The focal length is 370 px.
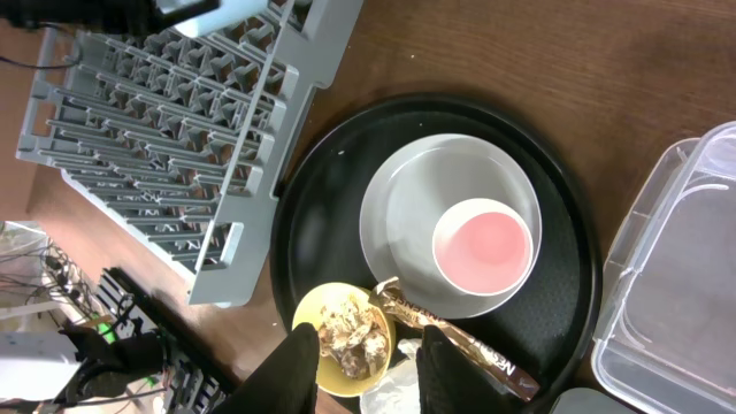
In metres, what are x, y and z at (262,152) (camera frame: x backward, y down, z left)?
(-0.436, -0.063, 0.119)

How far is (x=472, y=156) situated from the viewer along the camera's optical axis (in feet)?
1.263

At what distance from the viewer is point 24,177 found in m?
0.778

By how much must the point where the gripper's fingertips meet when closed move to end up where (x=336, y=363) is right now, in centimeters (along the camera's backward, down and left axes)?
(-32.3, 14.3, 3.2)

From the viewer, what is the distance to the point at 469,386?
62 millimetres

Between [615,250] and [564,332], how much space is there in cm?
8.9

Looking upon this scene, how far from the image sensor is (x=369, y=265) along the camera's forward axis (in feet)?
1.353

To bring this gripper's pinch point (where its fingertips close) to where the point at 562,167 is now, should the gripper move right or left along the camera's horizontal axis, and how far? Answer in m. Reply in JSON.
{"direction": "right", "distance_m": 0.179}

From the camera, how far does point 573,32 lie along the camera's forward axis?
357 mm

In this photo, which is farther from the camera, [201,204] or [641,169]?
[201,204]

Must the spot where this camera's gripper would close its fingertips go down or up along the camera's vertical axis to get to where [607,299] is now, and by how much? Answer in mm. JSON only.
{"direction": "down", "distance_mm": 46}

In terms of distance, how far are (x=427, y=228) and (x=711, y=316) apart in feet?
0.808

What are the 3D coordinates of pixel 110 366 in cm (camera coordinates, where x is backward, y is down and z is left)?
(-46.4, 20.2, 31.9)

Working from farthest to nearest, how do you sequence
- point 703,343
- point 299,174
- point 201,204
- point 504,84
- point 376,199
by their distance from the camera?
point 201,204 > point 299,174 > point 376,199 > point 504,84 > point 703,343

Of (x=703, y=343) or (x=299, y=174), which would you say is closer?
(x=703, y=343)

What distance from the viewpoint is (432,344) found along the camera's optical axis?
0.081m

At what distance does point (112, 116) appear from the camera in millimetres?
613

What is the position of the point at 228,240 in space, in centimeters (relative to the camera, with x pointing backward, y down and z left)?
(-44.4, 4.2, 16.3)

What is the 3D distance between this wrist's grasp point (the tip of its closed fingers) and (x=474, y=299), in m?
0.305

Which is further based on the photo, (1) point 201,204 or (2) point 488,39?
(1) point 201,204

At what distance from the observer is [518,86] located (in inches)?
14.82

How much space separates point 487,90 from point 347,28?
187mm

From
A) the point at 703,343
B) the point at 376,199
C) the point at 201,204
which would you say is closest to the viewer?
the point at 703,343

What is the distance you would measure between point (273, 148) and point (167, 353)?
36.1cm

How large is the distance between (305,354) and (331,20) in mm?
424

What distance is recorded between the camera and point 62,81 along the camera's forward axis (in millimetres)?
638

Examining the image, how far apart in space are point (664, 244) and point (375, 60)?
0.346 m
